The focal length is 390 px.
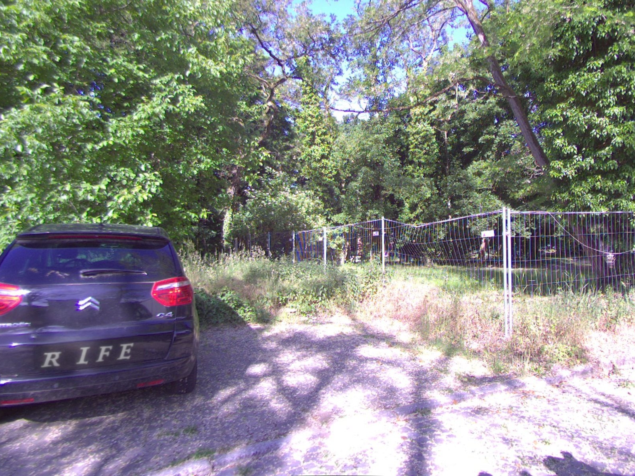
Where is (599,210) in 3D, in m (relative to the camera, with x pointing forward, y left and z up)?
(6.76, -5.05, 0.47)

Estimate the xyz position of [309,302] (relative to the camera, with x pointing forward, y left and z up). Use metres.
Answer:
(8.33, 0.16, -1.32)

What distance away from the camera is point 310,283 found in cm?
811

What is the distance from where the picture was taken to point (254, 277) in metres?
8.62

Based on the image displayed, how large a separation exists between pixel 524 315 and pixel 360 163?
2175 centimetres

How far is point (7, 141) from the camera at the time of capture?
332 inches

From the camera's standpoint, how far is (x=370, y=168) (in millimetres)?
26690

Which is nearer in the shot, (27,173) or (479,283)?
(27,173)

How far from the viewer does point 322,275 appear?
8701mm

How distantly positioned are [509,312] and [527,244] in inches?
1091

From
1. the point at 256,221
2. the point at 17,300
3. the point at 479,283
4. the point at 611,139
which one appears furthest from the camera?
the point at 256,221

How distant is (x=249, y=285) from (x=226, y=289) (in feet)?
2.30

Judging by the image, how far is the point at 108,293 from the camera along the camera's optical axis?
10.7ft

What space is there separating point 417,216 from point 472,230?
4.01 meters

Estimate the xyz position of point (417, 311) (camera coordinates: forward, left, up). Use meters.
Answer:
(7.23, -1.87, -1.32)

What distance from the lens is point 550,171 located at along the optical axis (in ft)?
24.1

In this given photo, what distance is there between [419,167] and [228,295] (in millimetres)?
21794

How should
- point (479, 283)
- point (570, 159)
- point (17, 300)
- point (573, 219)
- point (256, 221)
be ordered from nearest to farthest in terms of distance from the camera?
point (17, 300) < point (570, 159) < point (573, 219) < point (479, 283) < point (256, 221)

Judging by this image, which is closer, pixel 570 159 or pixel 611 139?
pixel 611 139

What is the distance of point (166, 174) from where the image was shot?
1318 cm

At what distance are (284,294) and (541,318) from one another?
4.74 m

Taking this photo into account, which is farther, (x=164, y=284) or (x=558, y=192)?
(x=558, y=192)

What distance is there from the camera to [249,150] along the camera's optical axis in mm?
11924
